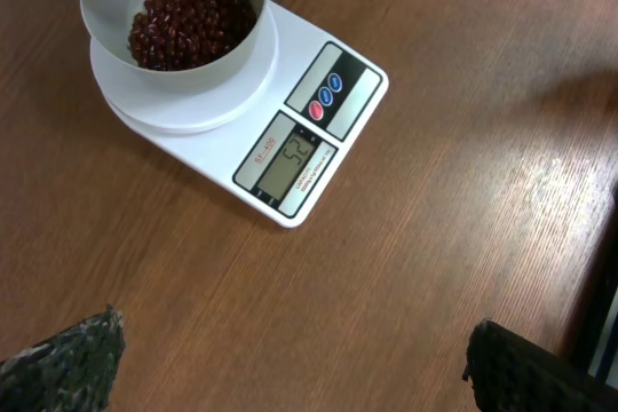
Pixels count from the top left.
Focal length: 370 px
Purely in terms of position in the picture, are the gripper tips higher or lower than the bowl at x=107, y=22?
Lower
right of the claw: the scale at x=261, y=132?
Nope
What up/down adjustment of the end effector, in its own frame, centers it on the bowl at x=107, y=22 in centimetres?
up by 7.5
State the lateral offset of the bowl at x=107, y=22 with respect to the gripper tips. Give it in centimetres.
left by 13.3
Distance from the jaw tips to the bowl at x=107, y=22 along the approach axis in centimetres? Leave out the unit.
21.1
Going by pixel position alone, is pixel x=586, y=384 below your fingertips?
Yep
